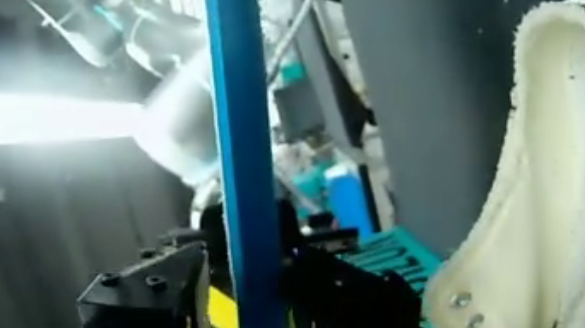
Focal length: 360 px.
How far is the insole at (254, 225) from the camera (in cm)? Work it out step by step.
True size ~ 1.2 cm
Edges: (226, 228), (277, 223)
Size in the image = sqrt((277 - 226)**2 + (228 - 223)**2) = 51 px
Depth = focal length * true size / size in the image = 360 * 1.2 / 51 = 8.5 cm
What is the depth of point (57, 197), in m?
2.995
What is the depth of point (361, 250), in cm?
56.3
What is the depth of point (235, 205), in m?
0.080
